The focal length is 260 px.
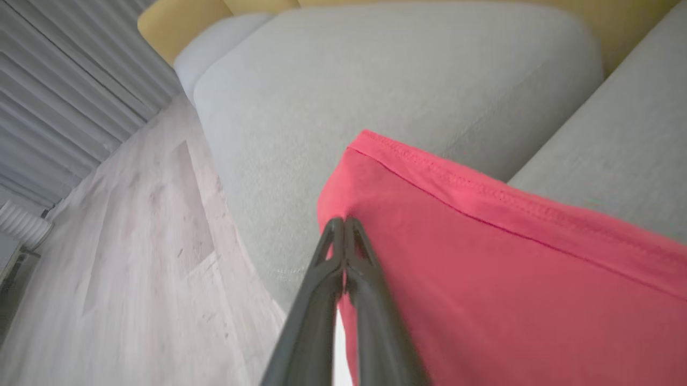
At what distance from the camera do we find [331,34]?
1.873 feet

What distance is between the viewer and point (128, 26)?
2202 millimetres

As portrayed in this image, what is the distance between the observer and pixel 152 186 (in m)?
1.515

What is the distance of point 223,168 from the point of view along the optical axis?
48.8cm

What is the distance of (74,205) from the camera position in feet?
6.911

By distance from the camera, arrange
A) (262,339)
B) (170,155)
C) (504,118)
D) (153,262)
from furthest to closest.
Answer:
(170,155), (153,262), (262,339), (504,118)

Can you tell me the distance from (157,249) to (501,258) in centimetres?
130.5

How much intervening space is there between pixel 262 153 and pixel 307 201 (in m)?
0.152

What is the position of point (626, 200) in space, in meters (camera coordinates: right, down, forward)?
(0.171, -0.003, 0.152)

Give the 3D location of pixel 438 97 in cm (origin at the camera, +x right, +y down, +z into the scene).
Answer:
(11.3, -12.9, 31.2)

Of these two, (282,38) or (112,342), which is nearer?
(282,38)

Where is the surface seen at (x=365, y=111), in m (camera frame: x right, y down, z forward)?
(0.028, -0.123, 0.343)

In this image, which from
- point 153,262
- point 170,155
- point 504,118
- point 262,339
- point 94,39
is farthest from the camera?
point 94,39

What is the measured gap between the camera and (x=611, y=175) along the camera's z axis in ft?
0.550

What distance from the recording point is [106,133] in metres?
2.462

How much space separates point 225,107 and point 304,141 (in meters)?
0.368

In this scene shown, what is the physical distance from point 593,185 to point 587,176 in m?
0.011

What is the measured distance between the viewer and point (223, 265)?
2.773ft

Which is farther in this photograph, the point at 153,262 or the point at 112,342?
the point at 153,262

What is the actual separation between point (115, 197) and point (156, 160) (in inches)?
14.65

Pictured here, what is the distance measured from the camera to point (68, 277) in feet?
4.445

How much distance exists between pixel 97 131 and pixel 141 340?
261.8 cm
